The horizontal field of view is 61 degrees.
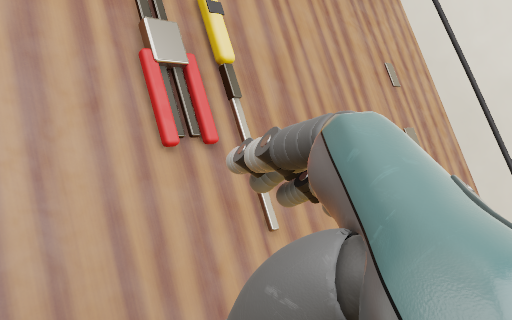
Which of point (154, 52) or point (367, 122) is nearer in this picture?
point (367, 122)

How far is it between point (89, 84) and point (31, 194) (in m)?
0.133

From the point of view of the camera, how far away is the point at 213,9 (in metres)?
0.586

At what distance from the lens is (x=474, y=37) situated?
166.2 cm

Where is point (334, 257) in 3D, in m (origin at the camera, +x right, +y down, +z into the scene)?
(0.018, 0.022, 0.097)

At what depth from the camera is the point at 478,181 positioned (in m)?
1.692

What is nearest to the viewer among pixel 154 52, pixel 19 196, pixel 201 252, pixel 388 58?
pixel 19 196

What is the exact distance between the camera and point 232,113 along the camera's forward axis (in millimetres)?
575

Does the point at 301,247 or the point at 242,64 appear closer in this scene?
the point at 301,247

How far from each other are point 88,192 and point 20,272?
9.1 centimetres

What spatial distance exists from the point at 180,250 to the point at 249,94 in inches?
9.95

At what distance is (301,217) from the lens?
23.34 inches

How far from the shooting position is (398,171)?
105 mm

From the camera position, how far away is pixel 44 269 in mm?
364

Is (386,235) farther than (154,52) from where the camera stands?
No

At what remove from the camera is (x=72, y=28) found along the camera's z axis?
1.513 ft

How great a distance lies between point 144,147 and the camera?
1.537 ft

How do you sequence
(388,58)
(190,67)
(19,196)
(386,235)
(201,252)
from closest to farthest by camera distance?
1. (386,235)
2. (19,196)
3. (201,252)
4. (190,67)
5. (388,58)

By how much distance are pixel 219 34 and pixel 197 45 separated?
33 mm

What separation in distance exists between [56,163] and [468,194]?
0.380 m

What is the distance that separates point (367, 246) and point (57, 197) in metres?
0.360

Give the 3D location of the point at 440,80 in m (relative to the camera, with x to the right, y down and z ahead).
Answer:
(0.748, -0.322, 1.766)

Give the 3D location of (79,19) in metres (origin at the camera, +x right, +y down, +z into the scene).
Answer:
(-0.191, -0.152, 0.471)
